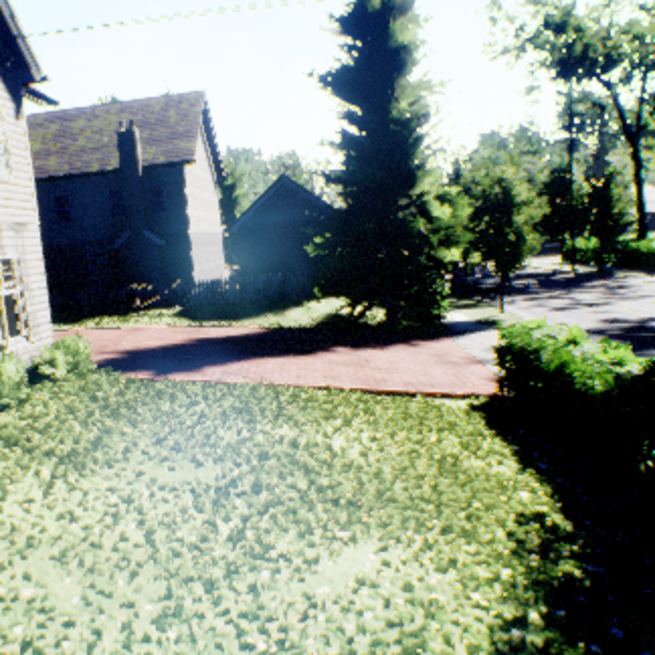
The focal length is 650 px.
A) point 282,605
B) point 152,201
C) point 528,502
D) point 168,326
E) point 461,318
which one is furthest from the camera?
point 152,201

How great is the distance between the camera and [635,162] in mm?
53147

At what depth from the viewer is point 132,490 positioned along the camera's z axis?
8.24 meters

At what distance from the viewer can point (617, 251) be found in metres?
49.8

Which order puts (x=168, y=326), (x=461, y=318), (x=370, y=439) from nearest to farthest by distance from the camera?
(x=370, y=439)
(x=168, y=326)
(x=461, y=318)

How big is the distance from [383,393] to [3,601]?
36.3ft

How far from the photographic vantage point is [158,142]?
107ft

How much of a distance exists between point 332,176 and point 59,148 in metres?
16.1

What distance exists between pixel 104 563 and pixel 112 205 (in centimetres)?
2851

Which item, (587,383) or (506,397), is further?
(506,397)

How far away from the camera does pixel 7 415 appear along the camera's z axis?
35.0 feet

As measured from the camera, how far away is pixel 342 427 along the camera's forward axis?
12.4m

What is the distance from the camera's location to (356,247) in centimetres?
2732

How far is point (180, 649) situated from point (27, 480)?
389 cm

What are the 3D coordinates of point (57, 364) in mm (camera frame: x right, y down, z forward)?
(-5997, 831, 13514)

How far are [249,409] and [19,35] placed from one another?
373 inches

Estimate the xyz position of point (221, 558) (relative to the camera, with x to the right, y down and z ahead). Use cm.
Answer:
(-119, 254, 695)

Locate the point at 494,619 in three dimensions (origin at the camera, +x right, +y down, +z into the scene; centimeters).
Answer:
(151, 275, 642)

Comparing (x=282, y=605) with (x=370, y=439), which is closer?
(x=282, y=605)

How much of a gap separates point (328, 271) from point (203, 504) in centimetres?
1868

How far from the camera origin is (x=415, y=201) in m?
25.3

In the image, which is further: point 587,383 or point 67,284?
point 67,284

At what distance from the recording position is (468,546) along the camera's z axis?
793 centimetres
